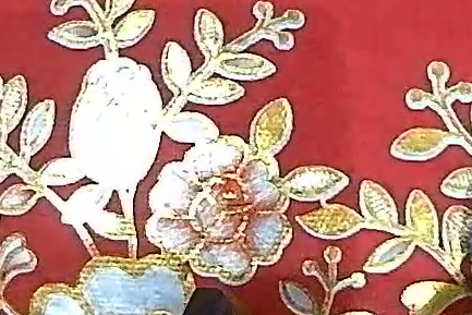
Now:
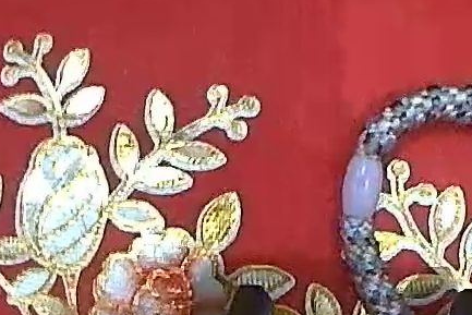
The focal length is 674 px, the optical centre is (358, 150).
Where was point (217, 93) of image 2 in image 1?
[263, 8]
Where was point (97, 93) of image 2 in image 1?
[146, 15]
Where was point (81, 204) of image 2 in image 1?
[135, 119]
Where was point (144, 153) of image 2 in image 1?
[195, 67]
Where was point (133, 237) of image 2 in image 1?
[188, 147]
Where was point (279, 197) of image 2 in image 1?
[328, 101]
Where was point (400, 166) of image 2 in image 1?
[440, 66]
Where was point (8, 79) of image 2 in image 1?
[58, 8]
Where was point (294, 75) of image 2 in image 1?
out of view
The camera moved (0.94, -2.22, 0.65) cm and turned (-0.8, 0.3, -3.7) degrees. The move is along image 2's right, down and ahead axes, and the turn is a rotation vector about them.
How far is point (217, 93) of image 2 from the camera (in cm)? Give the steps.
In image 1: (263, 8)
Lens distortion: small
With the camera's turn undone = (263, 8) rotated by (0.8, -0.3, 3.7) degrees = (269, -8)
Shift in y = -8 - 93 = -101 px
Pixels from centre = -8 - 150 = -158 px
Depth = (focal length · move down - pixels from centre · move ahead) / shift = (674 · (-2.22) - (-158) · 0.65) / (-101) = (-1496.28 - (-102.7)) / (-101) = -1393.58 / (-101) = 13.8 cm
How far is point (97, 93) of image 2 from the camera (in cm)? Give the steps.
In image 1: (146, 15)
Lens distortion: too large to triangulate
Estimated depth ≈ 13.1 cm
